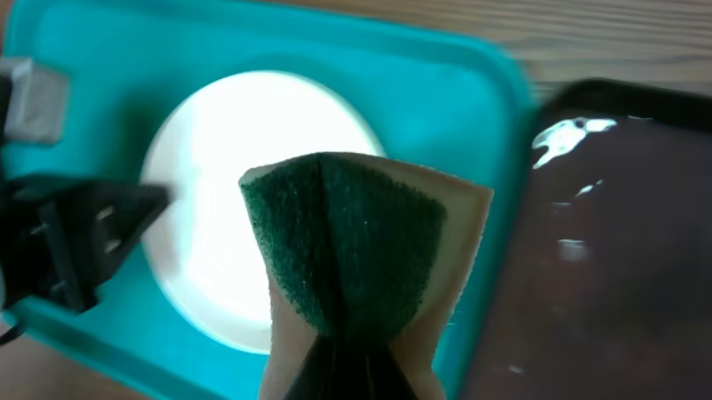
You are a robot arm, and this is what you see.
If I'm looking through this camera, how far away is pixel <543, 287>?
It's 0.240 m away.
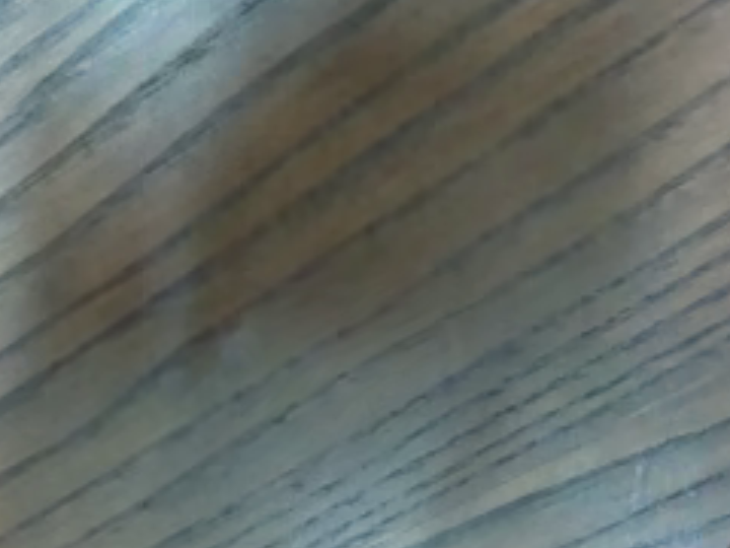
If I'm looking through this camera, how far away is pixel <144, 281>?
It's 0.169 m away.
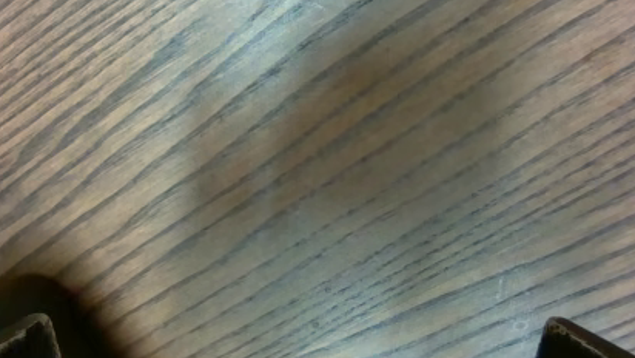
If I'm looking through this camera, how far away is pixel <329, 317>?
It's 0.184 m away.
